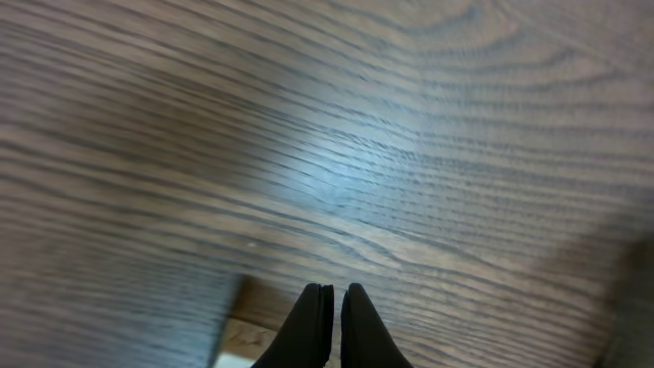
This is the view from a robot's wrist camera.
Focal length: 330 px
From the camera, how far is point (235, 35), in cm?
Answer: 14.6
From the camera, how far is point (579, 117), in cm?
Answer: 18.2
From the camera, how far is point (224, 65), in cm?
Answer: 14.6
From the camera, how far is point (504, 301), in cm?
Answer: 18.0
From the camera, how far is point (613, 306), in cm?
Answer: 19.5
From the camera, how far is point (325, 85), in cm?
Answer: 15.5
